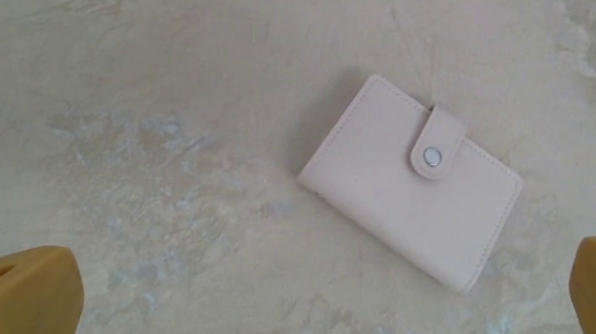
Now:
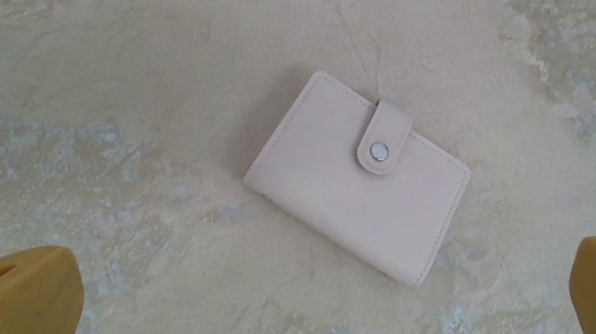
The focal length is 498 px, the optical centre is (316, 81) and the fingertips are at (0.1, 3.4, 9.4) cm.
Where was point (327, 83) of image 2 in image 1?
[382, 86]
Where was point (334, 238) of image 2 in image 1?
[385, 239]
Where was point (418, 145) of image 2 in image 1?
[471, 152]
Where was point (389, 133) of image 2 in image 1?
[442, 139]
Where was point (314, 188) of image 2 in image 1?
[367, 189]
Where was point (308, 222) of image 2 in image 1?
[359, 222]
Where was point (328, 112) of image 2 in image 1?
[383, 115]
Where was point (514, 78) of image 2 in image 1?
[569, 89]
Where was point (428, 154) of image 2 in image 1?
[481, 161]
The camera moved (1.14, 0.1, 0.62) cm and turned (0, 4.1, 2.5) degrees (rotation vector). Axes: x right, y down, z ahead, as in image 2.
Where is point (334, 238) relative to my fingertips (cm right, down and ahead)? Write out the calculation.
Match in image 1: (385, 239)
Lens distortion: small
Corrected for the turn = (385, 239) rotated by (0, -4.1, -2.5) degrees = (356, 235)
Shift in x = 356 − 334 = 22 px
Pixels from centre = 356 − 316 = 40 px
Depth = (focal length × move right − pixels from centre × move ahead) ÷ shift = (498 × 1.14 − 40 × 0.62) ÷ 22 = (567.72 − 24.8) ÷ 22 = 542.92 ÷ 22 = 24.7 cm
Right of the camera = (x − centre x) × depth ÷ focal length = (334 − 316) × 24.7 ÷ 498 = 0.9 cm
Down from the camera = (y − centre y) × depth ÷ focal length = (238 − 81) × 24.7 ÷ 498 = 7.8 cm
Offset = (right, down, depth) − fingertips = (0.9, 7.8, 24.7) − (0.1, 3.4, 9.4) = (0.8, 4.4, 15.3) cm
Between the fingers? no
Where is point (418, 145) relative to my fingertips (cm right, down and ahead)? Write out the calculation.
Match in image 1: (471, 152)
Lens distortion: small
Corrected for the turn = (471, 152) rotated by (0, -4.1, -2.5) degrees = (436, 145)
Shift in x = 436 − 418 = 18 px
Pixels from centre = 436 − 316 = 120 px
Depth = (focal length × move right − pixels from centre × move ahead) ÷ shift = (498 × 1.14 − 120 × 0.62) ÷ 18 = (567.72 − 74.4) ÷ 18 = 493.32 ÷ 18 = 27.4 cm
Right of the camera = (x − centre x) × depth ÷ focal length = (418 − 316) × 27.4 ÷ 498 = 5.6 cm
Down from the camera = (y − centre y) × depth ÷ focal length = (145 − 81) × 27.4 ÷ 498 = 3.5 cm
Offset = (right, down, depth) − fingertips = (5.6, 3.5, 27.4) − (0.1, 3.4, 9.4) = (5.5, 0.1, 18.0) cm
Between the fingers? no
